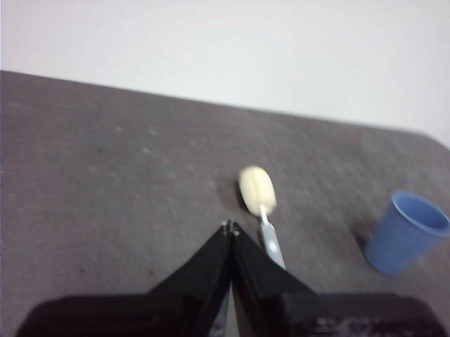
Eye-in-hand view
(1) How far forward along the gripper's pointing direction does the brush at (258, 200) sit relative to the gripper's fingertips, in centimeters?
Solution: 32.1 centimeters
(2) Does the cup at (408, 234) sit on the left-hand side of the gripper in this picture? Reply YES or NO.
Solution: NO
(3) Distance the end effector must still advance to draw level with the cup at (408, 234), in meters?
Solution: 0.251 meters
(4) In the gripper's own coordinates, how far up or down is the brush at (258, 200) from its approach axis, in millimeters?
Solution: Down: 142 millimeters
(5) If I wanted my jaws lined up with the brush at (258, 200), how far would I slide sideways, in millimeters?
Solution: Right: 43 millimeters
